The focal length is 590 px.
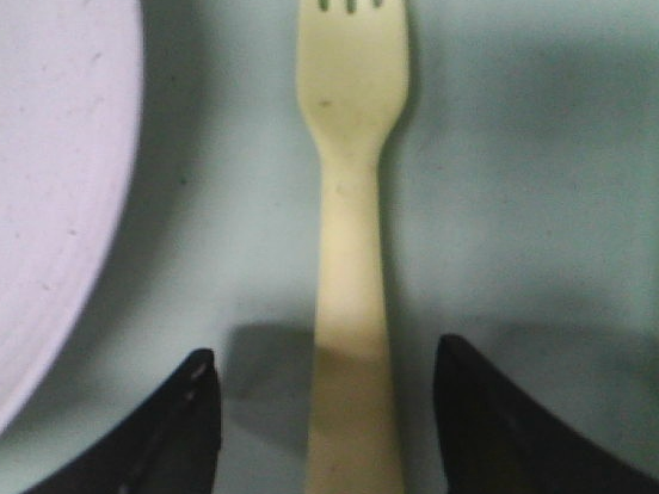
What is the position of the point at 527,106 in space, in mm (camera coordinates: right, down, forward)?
(44, -32, 132)

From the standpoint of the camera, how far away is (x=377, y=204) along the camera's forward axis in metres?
0.129

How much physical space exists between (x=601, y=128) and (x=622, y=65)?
0.050ft

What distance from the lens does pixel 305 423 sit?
130 mm

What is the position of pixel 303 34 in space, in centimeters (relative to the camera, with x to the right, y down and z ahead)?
(-0.6, -4.8, 13.1)

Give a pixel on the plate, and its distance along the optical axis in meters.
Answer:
(28, 179), 0.136 meters

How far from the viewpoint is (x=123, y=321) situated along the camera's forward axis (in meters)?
0.134

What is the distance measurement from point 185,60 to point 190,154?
2.3 cm

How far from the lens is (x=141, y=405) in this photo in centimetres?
9.1

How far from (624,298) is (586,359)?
1.5 cm

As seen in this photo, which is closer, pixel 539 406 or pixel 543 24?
pixel 539 406

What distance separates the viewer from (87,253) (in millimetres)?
118

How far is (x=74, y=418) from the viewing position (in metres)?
0.133

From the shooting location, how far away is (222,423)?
0.124 metres

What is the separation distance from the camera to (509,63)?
0.133 metres

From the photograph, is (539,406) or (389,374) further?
(389,374)

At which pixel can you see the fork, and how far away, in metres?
[353,252], 0.127 metres

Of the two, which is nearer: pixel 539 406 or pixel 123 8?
pixel 539 406

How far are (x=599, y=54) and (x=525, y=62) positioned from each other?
0.053ft
